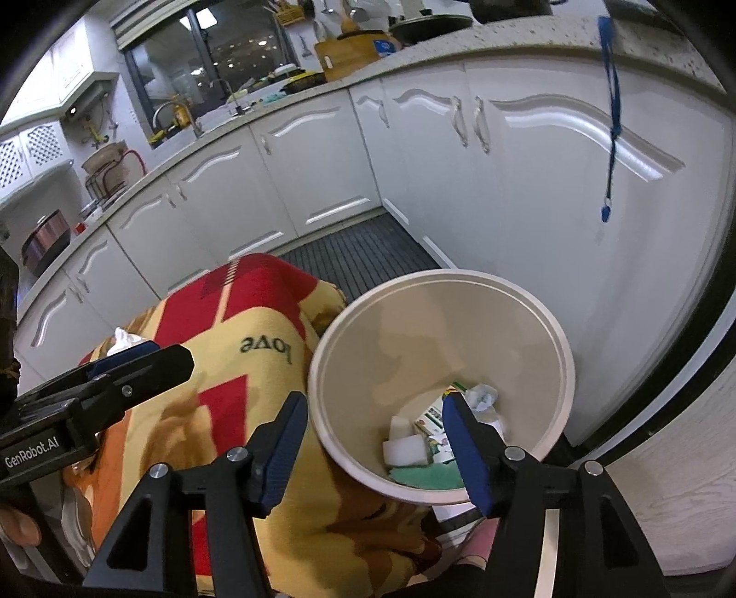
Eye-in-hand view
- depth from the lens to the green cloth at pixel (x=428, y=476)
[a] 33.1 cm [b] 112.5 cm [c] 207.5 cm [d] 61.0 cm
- a
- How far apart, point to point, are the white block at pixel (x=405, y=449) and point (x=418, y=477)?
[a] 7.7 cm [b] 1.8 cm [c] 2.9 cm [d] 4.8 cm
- d
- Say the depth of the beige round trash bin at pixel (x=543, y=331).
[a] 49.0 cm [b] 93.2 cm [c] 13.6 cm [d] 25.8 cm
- d
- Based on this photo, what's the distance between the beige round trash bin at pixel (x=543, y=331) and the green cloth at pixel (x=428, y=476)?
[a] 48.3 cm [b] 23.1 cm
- b
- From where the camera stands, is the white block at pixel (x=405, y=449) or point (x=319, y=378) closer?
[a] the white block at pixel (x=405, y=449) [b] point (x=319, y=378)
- b
